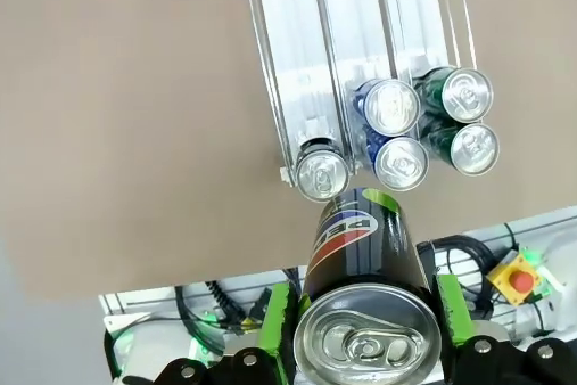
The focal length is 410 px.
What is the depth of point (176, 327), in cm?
70.8
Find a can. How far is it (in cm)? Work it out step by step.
Location: (386, 103)
Endpoints: (369, 124), (407, 86)
Apparent size = sqrt((407 - 369)**2 + (124 - 86)**2) = 54 px
Real size ~ 5.1 cm
Distance from the camera = focal length * real size / apparent size = 410 * 5.1 / 54 = 38.7 cm
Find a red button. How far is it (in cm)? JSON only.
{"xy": [522, 283], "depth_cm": 64.9}
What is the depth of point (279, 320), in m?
0.126
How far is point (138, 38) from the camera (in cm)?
46.0
